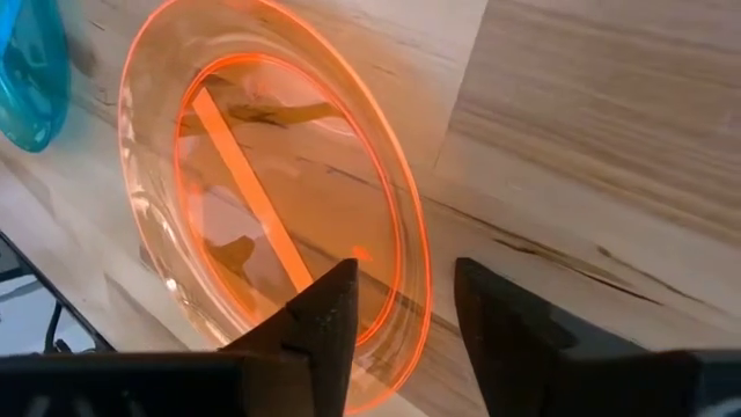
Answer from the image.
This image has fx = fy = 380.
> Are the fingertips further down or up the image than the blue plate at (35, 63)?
down
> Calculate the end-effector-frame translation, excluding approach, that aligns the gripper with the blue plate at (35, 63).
left by 7.7 in, up by 2.3 in
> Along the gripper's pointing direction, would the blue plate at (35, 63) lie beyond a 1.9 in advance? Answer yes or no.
yes
